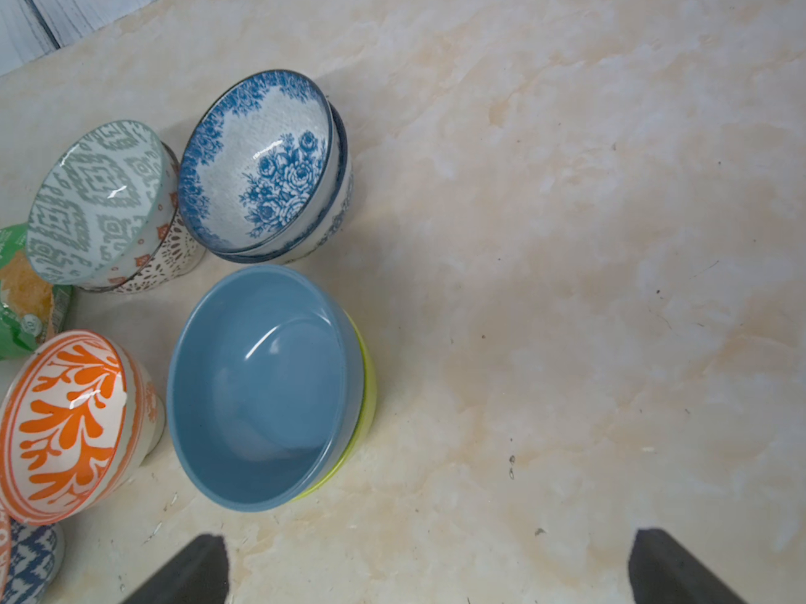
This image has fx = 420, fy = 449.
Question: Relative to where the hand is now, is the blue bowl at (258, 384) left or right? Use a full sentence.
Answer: Relative to my fingers, the blue bowl at (258, 384) is on my left.

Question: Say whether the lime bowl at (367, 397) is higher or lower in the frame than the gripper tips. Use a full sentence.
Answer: In the frame, the lime bowl at (367, 397) appears higher than the gripper tips.

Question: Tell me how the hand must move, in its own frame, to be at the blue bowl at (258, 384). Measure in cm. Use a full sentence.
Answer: The fingertips will meet the blue bowl at (258, 384) after a gripper-frame move of 10.3 centimeters left, 7.3 centimeters down and 14.3 centimeters forward.

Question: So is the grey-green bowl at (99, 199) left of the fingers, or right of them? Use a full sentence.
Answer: Relative to my fingers, the grey-green bowl at (99, 199) is on my left.

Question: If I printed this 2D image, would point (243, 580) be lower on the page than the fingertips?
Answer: Yep.

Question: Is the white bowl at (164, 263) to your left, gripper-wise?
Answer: Yep

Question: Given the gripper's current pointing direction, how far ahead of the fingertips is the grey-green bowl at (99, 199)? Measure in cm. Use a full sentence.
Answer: Only counting the approach direction, the grey-green bowl at (99, 199) is forward of the fingertip plane by 25.0 centimeters.

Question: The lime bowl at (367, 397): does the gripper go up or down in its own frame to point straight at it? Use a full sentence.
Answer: In the tool frame, the vertical direction toward the lime bowl at (367, 397) is down.

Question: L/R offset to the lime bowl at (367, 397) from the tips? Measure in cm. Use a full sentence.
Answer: The lateral offset of the lime bowl at (367, 397) from the gripper fingertips is 3.1 centimeters left.

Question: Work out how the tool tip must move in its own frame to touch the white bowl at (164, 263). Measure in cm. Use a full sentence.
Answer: Measured from the fingertips in the end effector's frame, the white bowl at (164, 263) lies 18.4 centimeters left, 2.4 centimeters down and 20.6 centimeters forward.

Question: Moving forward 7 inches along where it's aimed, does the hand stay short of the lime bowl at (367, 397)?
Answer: Nope

